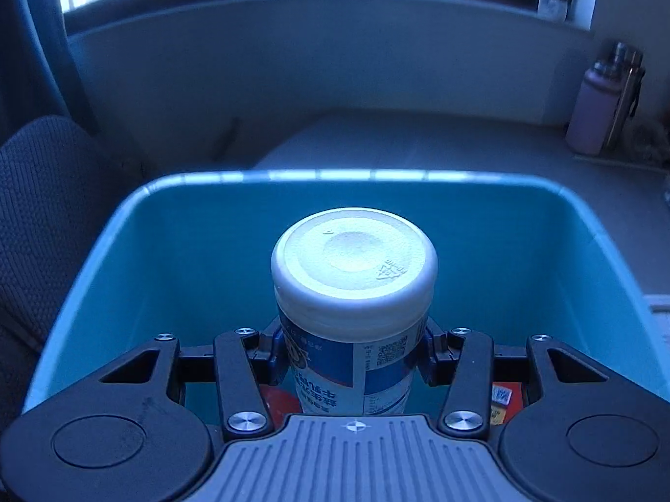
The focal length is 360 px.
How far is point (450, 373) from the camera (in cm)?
9.9
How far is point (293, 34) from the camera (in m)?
0.605
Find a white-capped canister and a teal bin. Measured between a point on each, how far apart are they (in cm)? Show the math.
White-capped canister: at (352, 273), depth ≈ 9.4 cm
Teal bin: at (528, 262), depth ≈ 25.5 cm
Offset across the image ≈ 12.7 cm
Depth offset = 25.5 - 9.4 = 16.1 cm
Straight-line distance = √(offset across the image² + depth offset²) = √(12.7² + 16.1²) = 20.5 cm
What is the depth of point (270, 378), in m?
0.098
